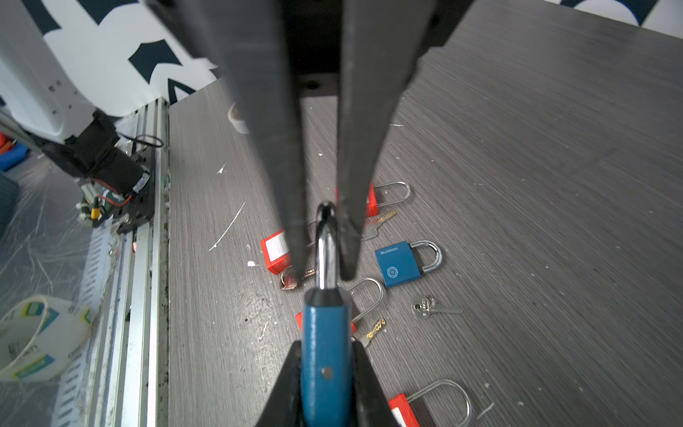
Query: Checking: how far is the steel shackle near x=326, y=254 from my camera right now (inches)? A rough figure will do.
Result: About 3 in.
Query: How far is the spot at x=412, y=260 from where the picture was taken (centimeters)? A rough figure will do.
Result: About 23 cm.
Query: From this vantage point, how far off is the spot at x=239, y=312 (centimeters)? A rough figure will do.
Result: About 27 cm.
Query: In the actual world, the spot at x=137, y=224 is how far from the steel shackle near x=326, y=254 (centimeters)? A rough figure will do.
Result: About 44 cm.
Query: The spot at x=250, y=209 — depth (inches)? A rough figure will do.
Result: About 14 in.
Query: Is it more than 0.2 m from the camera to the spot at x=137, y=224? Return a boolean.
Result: True
